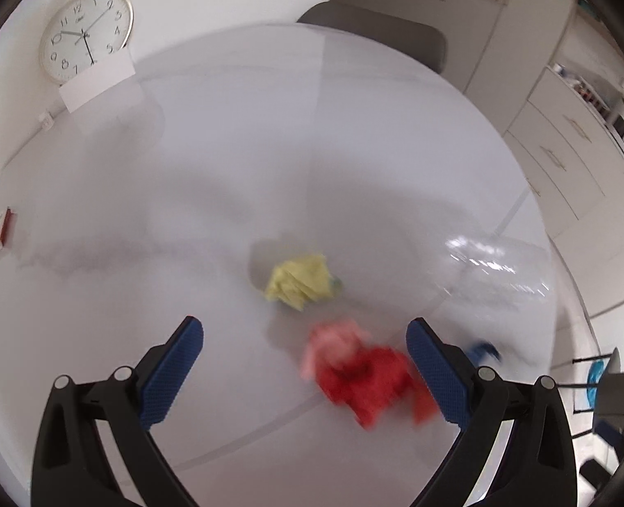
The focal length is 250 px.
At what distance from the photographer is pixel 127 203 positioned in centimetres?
21.1

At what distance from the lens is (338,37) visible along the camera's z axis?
0.466m

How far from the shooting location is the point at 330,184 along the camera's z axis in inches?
9.41

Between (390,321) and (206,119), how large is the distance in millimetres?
313

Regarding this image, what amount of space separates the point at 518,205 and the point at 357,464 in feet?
1.210

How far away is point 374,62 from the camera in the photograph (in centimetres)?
39.8

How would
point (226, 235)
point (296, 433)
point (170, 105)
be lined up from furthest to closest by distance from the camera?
point (170, 105) > point (226, 235) > point (296, 433)

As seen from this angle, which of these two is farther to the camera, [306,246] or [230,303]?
[306,246]

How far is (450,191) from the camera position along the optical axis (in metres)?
0.256

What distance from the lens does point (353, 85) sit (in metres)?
0.336

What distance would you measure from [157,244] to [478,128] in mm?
507

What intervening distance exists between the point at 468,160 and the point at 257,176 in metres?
0.285

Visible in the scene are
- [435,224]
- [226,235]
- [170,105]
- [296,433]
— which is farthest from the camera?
[170,105]

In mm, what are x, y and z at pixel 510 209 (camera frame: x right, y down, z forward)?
(269, -60, 261)

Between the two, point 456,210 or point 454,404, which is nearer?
point 454,404

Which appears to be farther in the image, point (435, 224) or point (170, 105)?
point (170, 105)

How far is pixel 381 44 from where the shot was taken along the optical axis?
473mm

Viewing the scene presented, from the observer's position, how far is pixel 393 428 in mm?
152

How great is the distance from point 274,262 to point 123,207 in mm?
178

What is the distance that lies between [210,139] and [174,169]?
57mm

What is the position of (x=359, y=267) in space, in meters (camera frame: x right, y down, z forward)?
(0.039, 0.011, 0.206)

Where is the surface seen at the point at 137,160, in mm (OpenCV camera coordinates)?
(-209, -112, 237)

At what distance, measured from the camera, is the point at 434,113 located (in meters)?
0.331
